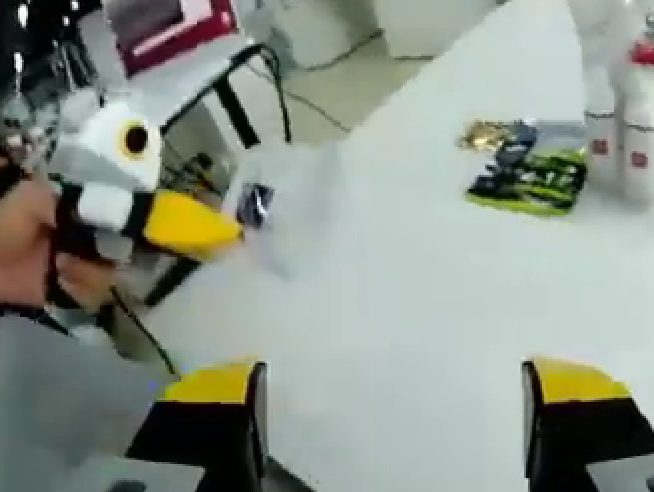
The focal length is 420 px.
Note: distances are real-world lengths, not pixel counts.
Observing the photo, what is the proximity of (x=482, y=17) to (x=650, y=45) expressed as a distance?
108.92 inches

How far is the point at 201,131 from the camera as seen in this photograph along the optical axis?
2113 millimetres

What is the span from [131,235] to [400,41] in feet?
10.390

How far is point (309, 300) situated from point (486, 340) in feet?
0.544

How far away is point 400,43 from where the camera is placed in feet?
9.559

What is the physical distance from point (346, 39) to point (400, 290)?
3.850 meters

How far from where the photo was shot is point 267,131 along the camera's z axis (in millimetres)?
2179

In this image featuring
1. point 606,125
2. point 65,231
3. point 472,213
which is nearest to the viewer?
point 65,231

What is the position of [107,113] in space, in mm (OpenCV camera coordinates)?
(-157, -85, 259)

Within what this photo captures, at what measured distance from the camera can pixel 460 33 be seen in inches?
100.44

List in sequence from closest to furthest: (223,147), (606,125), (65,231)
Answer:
(65,231), (606,125), (223,147)

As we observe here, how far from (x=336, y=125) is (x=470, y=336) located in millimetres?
2419

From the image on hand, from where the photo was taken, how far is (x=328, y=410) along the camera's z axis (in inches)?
11.57

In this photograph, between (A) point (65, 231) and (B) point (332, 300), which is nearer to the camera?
(A) point (65, 231)

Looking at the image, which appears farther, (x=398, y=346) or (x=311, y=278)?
(x=311, y=278)

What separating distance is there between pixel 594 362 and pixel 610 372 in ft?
0.045

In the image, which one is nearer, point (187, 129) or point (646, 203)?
point (646, 203)

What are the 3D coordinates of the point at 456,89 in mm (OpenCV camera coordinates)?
(193, -236, 589)

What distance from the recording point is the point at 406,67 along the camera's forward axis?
2.891m

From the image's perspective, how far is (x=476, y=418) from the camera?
24.4 centimetres

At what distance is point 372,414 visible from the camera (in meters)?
0.278

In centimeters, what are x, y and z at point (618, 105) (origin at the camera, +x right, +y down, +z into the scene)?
(22.2, -10.2, 25.6)

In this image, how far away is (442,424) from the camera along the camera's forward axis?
9.86 inches
